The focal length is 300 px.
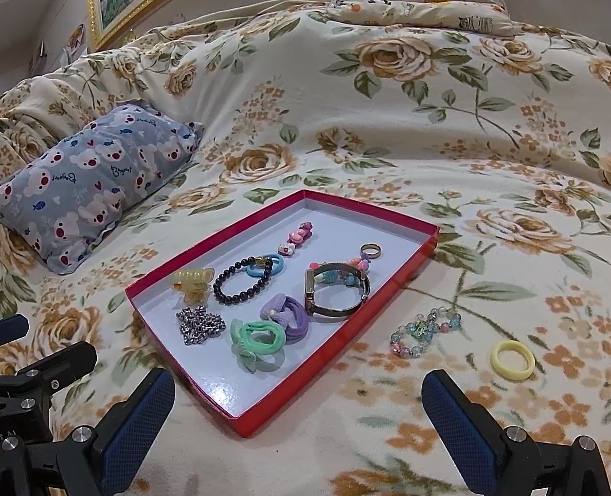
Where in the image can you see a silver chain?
[199, 326]

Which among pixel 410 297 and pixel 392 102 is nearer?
pixel 410 297

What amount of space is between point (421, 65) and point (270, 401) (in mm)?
655

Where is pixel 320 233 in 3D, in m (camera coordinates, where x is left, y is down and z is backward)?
(-0.019, -0.018, -0.379)

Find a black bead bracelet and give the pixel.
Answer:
(241,284)

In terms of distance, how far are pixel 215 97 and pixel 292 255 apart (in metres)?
0.614

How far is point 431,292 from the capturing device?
0.866 feet

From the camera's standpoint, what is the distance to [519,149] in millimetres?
465

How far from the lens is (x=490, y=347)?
0.191m

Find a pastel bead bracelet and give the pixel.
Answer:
[424,332]

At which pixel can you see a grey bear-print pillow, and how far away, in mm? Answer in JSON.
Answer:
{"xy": [91, 178], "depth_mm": 523}

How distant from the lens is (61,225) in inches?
18.25

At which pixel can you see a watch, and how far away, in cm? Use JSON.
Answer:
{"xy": [333, 298], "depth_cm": 27.3}

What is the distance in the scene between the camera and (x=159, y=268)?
309 millimetres

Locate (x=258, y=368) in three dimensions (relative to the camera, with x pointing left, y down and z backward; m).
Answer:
(0.036, 0.091, -0.212)

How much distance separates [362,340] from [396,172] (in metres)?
0.402

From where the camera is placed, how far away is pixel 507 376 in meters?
0.160

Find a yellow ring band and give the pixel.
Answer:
(512,360)

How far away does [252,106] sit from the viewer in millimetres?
667

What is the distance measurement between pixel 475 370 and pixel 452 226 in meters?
0.232

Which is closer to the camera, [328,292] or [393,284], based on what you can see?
[393,284]

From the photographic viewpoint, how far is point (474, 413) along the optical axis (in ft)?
0.235

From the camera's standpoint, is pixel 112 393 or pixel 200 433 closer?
pixel 200 433
